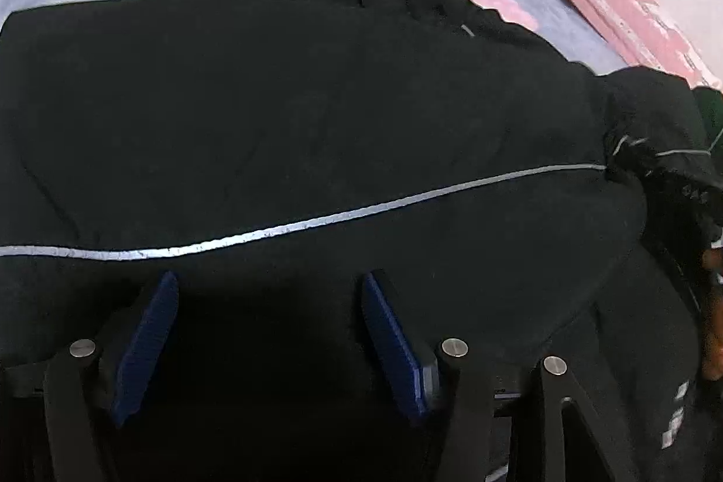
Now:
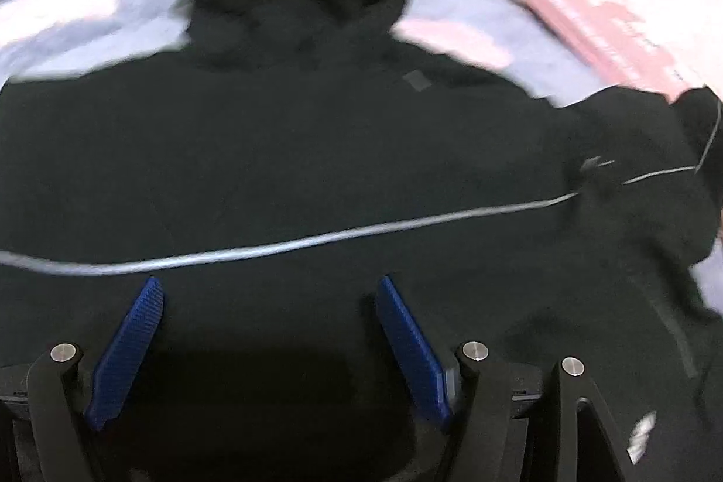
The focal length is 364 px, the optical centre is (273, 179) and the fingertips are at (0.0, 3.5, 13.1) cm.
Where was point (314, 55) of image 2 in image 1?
out of view
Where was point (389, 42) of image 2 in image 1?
out of view
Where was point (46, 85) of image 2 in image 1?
[61, 12]
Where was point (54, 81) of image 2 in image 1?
[71, 8]
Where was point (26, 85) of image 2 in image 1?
[36, 13]
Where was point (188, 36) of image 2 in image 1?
out of view
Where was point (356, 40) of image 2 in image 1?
out of view
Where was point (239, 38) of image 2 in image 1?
out of view
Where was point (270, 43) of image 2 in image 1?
out of view
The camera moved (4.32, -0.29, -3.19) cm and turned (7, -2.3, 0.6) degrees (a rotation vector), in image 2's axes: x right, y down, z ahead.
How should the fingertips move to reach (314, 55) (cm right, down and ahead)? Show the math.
Same point in image 1: out of view, so can't triangulate
Estimated depth ≈ 28.1 cm
Right of the camera ≈ 3.3 cm
Down from the camera ≈ -10.1 cm
From the fingertips = (right, down, depth) - fingertips = (3.3, -10.1, 28.1) - (0.0, 3.5, 13.1) = (3.3, -13.6, 15.0) cm
Between the fingers? no
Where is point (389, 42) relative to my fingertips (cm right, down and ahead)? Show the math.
Same point in image 1: out of view, so can't triangulate
Estimated depth ≈ 30.3 cm
Right of the camera ≈ 10.5 cm
Down from the camera ≈ -12.5 cm
From the fingertips = (right, down, depth) - fingertips = (10.5, -12.5, 30.3) - (0.0, 3.5, 13.1) = (10.5, -16.0, 17.2) cm
Between the fingers? no
